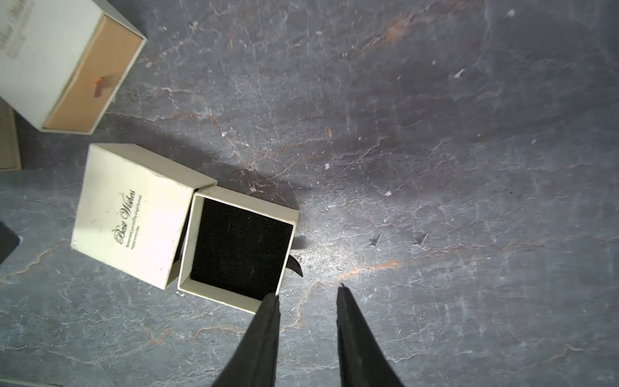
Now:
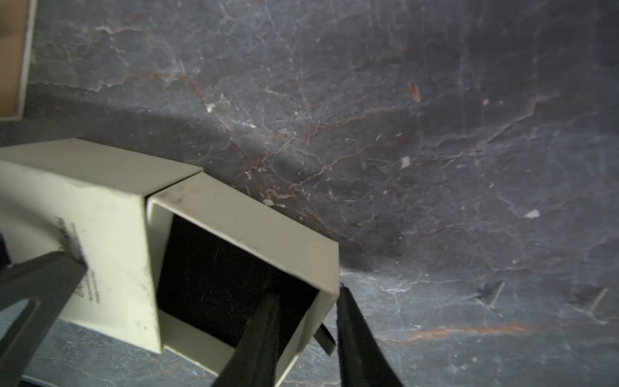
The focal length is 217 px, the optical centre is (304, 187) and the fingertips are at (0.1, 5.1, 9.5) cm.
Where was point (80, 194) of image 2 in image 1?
[155, 180]
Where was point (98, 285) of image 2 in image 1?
[138, 237]
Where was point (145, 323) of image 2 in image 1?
[162, 266]
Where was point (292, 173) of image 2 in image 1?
[268, 172]
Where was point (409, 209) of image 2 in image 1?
[330, 192]
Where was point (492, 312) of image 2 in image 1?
[379, 254]
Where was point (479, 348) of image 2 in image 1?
[376, 281]
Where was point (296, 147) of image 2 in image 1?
[271, 157]
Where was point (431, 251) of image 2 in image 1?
[344, 216]
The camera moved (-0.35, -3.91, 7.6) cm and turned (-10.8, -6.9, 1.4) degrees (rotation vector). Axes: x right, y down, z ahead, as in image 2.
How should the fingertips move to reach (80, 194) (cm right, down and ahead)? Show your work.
In image 1: (155, 180)
Lens distortion: small
Without the rotation = (155, 180) rotated by (10.8, 6.9, -1.4) degrees = (187, 143)
Shift in x = 187 - 80 = 107 px
Pixels from centre = 187 - 304 = -117 px
Depth = (focal length × move right - pixels from centre × move ahead) / shift = (217 × (-0.35) - (-117) × 7.6) / 107 = (-75.95 - (-889.2)) / 107 = 813.25 / 107 = 7.6 cm
Right of the camera = (x - centre x) × depth / focal length = (80 - 304) × 7.6 / 217 = -7.8 cm
Down from the camera = (y - centre y) × depth / focal length = (194 - 187) × 7.6 / 217 = 0.2 cm
Offset = (right, down, depth) - fingertips = (-7.8, 0.2, 7.6) - (0.1, 5.1, 9.5) = (-7.9, -4.9, -1.9) cm
Between the fingers? no
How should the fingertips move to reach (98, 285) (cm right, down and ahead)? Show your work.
In image 1: (138, 237)
Lens distortion: small
Without the rotation = (138, 237) rotated by (10.8, 6.9, -1.4) degrees = (180, 196)
Shift in y = 196 - 285 = -89 px
Pixels from centre = 196 - 187 = 9 px
Depth = (focal length × move down - pixels from centre × move ahead) / shift = (217 × (-3.91) - 9 × 7.6) / (-89) = (-848.47 - 68.4) / (-89) = -916.87 / (-89) = 10.3 cm
Right of the camera ≈ -9.8 cm
Down from the camera ≈ 4.4 cm
Offset = (right, down, depth) - fingertips = (-9.8, 4.4, 10.3) - (0.1, 5.1, 9.5) = (-9.9, -0.7, 0.8) cm
Between the fingers? no
